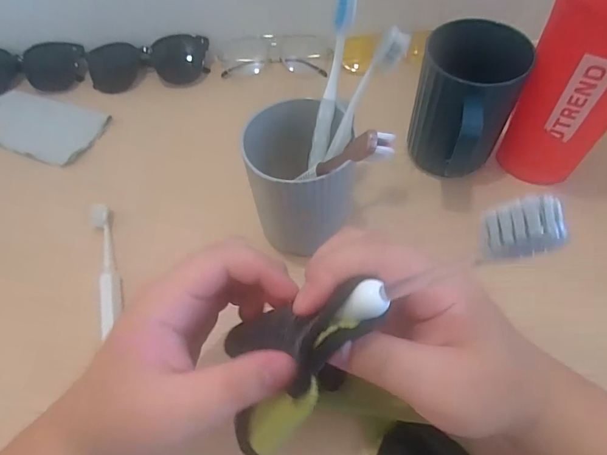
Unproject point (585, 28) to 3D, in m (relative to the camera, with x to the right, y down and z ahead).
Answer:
(0.181, -0.127, 0.263)

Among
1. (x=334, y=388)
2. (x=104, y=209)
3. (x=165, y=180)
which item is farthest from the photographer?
(x=165, y=180)

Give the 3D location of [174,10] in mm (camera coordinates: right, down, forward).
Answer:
(-288, -484, 915)

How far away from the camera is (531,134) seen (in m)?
0.356

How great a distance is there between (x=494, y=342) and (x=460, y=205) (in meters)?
0.206

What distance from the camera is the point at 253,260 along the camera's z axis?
0.658 ft

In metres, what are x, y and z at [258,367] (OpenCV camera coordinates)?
(-0.020, 0.062, 0.181)

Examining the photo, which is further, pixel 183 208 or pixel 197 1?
pixel 197 1

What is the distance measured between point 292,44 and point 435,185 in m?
0.237

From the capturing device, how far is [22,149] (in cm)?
42.0

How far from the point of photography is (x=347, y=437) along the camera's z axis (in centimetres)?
26.9

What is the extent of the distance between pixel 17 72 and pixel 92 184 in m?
0.184

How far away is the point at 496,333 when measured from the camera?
0.185 meters

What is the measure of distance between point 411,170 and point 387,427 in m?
0.230

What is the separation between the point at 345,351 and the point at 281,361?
29mm

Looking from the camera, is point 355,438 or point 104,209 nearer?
point 355,438

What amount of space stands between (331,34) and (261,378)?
408 mm

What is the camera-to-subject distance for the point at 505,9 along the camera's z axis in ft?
1.531

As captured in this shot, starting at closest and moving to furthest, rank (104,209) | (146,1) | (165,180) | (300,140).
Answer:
(300,140) < (104,209) < (165,180) < (146,1)

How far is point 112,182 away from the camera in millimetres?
418

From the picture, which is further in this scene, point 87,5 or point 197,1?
point 197,1

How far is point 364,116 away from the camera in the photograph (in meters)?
0.420

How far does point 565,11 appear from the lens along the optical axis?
0.273 meters
